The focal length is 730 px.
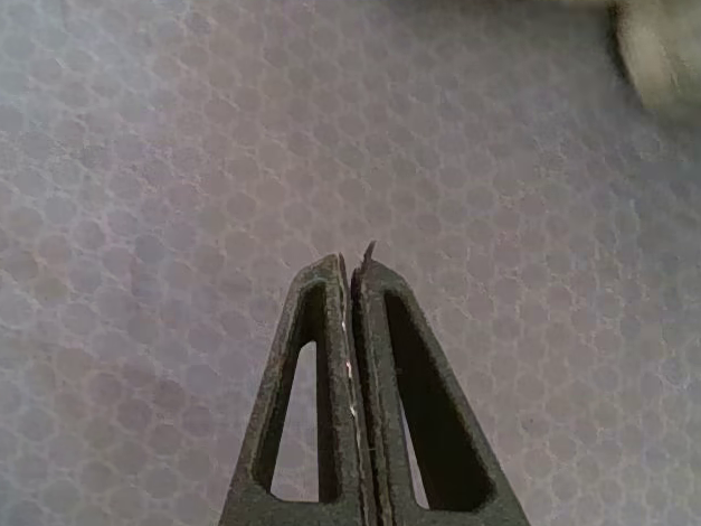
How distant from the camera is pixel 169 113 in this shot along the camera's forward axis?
166 mm

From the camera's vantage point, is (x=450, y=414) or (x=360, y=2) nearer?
(x=450, y=414)

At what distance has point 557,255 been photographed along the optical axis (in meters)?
0.188

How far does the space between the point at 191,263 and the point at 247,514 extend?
0.296 feet

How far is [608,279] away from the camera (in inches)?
7.54

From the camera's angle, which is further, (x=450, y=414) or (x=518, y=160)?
(x=518, y=160)

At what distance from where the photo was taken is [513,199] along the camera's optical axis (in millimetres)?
188

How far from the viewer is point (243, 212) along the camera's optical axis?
0.166 meters

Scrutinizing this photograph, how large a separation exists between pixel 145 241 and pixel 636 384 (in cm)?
12.5

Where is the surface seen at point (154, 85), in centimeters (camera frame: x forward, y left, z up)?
(16.6, 4.5, 4.1)

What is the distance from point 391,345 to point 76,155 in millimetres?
89

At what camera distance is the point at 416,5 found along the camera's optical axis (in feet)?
0.634

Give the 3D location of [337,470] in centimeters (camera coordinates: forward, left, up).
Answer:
(8.6, 0.2, -2.5)

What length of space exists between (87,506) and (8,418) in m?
0.024

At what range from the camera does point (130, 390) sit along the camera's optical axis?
0.492ft

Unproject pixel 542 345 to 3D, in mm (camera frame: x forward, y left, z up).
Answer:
(182, -46, -20)

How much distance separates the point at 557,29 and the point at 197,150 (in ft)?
0.343

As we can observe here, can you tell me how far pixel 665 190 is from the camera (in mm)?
203

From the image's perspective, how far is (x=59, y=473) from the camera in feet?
0.468

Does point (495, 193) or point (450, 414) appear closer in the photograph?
point (450, 414)
